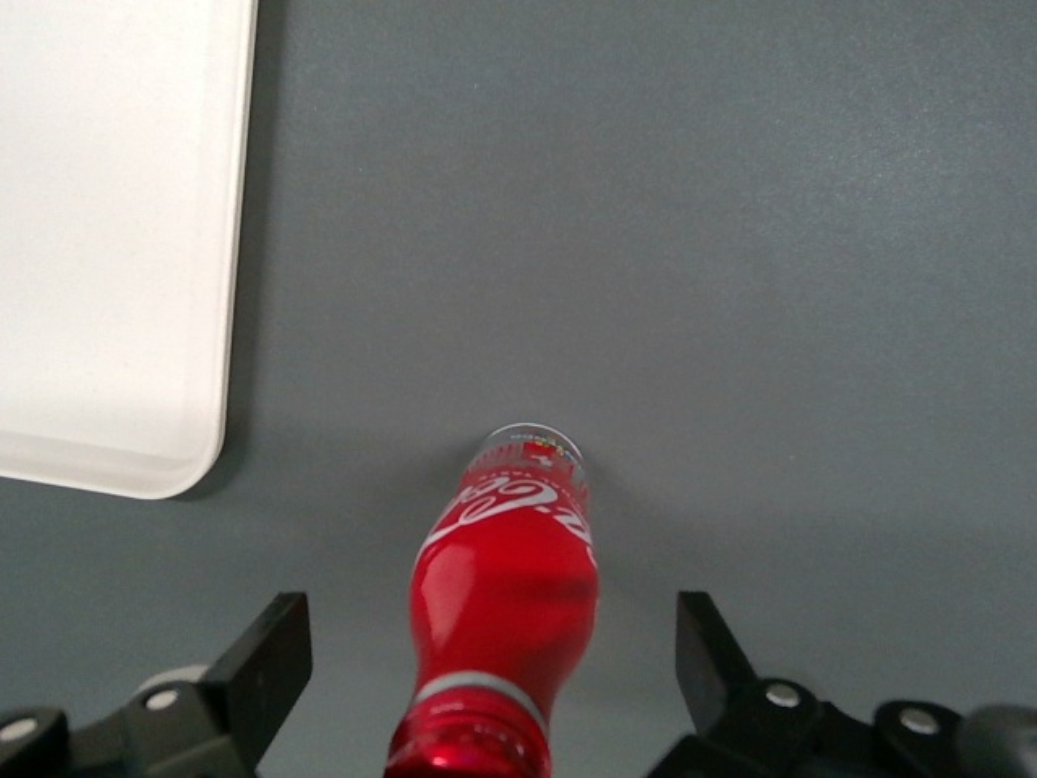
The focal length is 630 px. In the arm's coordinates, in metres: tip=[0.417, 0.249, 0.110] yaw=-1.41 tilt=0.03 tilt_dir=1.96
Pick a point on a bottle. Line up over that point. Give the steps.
Bottle: at (504, 608)
Spot straight below the gripper: (487, 604)
Offset right in the image ~ 0.006 m
Offset up in the image ~ 0.006 m
Image right, in the arm's axes = (cos(yaw), sin(yaw)) = (cos(-1.41), sin(-1.41)) = (0.160, -0.987)
Image up, in the arm's axes = (-sin(yaw), cos(yaw)) = (0.987, 0.160)
Move = offset right * image right + offset up * image up = 0.006 * (0.160, -0.987) + 0.006 * (0.987, 0.160) = (0.007, -0.005) m
Goal = tip + move = (0.417, 0.249) + (0.007, -0.005) = (0.424, 0.244) m
Distance to move = sqrt(0.007**2 + (-0.005)**2) = 0.009 m
Lined up before moving (within 0.02 m)? 0.009 < 0.02, so yes
